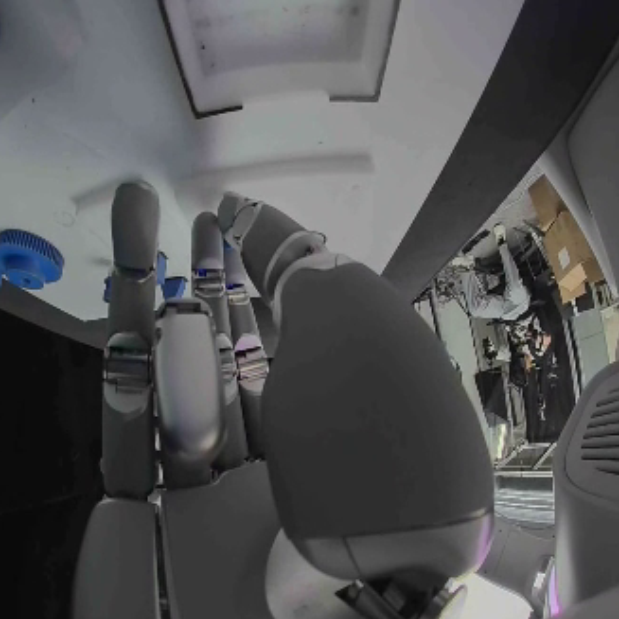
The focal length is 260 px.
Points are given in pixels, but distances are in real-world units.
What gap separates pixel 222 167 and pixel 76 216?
104 millimetres

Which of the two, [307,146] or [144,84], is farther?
[307,146]

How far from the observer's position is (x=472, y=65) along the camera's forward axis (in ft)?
0.269

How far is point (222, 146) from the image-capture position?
0.108 m

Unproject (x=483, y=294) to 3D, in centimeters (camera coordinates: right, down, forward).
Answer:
(177.2, -12.1, 224.8)

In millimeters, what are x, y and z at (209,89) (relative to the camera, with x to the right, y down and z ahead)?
(-32, -59, 68)

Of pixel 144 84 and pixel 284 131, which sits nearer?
pixel 144 84

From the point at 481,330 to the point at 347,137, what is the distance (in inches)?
136.08

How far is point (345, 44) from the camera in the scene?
75mm

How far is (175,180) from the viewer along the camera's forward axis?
118 millimetres

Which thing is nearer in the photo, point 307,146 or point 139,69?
point 139,69

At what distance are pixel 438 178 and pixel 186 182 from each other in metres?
0.157

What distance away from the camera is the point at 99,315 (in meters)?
0.250

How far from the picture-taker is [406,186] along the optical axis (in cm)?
15.3

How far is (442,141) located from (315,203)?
0.081 m

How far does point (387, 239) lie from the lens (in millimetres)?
208

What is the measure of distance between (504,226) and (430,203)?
255.9 centimetres

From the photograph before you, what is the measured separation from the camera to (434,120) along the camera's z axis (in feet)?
0.357

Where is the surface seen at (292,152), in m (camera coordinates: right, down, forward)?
(-0.008, -0.064, 0.119)

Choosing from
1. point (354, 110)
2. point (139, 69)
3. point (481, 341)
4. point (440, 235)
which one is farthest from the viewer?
point (481, 341)

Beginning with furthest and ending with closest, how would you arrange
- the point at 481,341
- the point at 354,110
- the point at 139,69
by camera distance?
the point at 481,341 → the point at 354,110 → the point at 139,69

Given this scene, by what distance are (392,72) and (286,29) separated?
4.7 centimetres

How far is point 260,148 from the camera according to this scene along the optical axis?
4.49 inches
